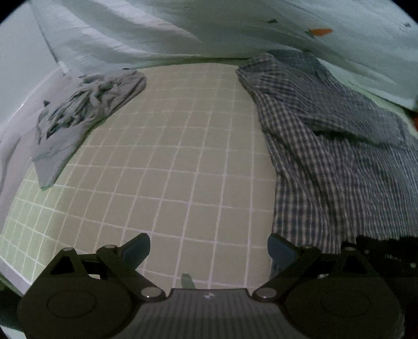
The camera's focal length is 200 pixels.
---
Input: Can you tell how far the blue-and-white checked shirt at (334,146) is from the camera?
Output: 26.4 cm
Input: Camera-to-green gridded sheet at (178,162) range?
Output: 27.8 cm
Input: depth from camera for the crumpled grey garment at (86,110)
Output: 34.2 cm
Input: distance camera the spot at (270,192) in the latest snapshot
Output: 24.3 cm
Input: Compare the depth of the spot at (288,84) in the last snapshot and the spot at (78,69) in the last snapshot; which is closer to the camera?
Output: the spot at (288,84) in the last snapshot
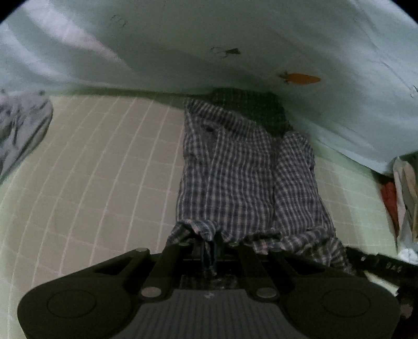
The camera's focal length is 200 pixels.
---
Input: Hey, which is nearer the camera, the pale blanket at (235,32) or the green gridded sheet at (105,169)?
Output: the pale blanket
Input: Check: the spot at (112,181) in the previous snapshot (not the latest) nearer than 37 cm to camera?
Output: yes
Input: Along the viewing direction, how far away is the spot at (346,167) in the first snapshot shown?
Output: 23.4 cm
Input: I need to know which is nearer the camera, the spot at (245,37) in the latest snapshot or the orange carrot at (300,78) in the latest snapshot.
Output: the spot at (245,37) in the latest snapshot
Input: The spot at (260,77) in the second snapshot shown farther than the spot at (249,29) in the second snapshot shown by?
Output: 8.2 cm
